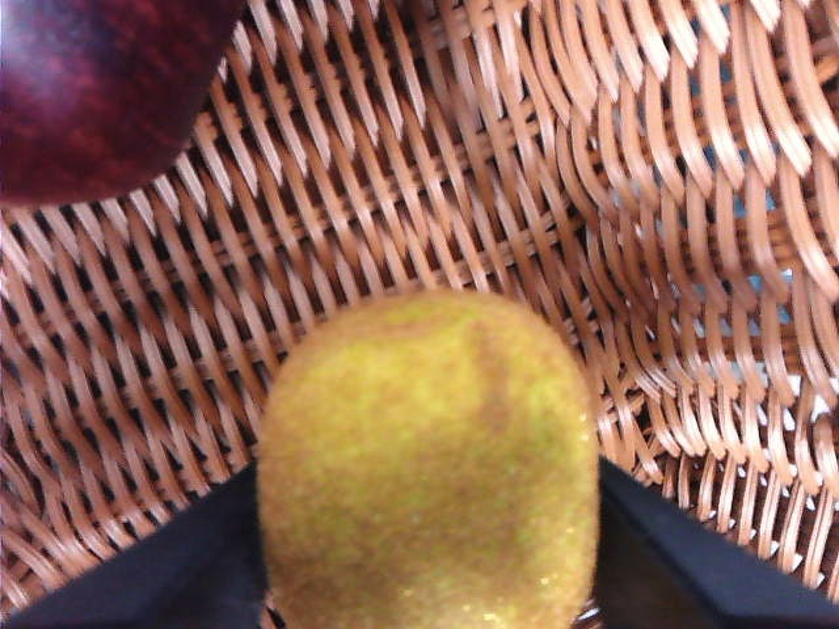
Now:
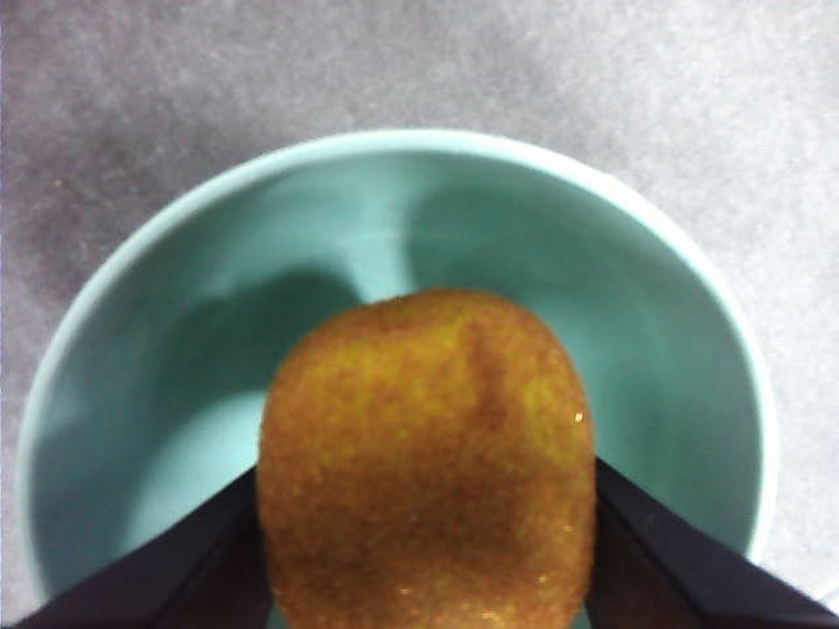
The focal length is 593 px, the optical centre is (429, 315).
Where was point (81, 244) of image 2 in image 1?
out of view
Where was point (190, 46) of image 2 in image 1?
out of view
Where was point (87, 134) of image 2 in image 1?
out of view
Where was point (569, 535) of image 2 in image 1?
moved
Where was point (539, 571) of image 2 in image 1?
moved
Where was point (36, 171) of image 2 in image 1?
out of view
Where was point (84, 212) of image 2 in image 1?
out of view
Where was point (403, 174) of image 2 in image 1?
out of view
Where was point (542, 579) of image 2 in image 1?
moved
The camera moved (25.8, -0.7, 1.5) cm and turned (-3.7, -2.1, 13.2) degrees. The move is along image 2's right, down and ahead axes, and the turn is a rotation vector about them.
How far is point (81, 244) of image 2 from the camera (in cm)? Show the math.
Same point in image 1: out of view, so can't triangulate
Depth by eye ≈ 13.6 cm
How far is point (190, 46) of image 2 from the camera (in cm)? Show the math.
Same point in image 1: out of view, so can't triangulate
Depth by eye ≈ 12.9 cm
